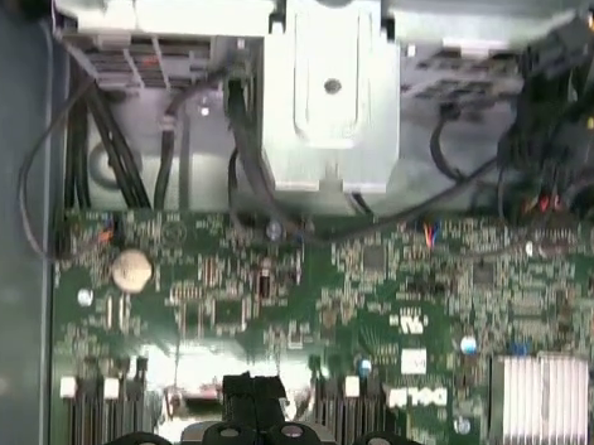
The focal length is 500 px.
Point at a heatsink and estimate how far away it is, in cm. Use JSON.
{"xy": [540, 393], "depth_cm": 25.2}
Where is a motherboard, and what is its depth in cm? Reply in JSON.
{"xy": [469, 337], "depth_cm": 25.2}
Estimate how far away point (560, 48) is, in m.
0.164
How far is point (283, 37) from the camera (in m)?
0.173
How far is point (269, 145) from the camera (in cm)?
17.3
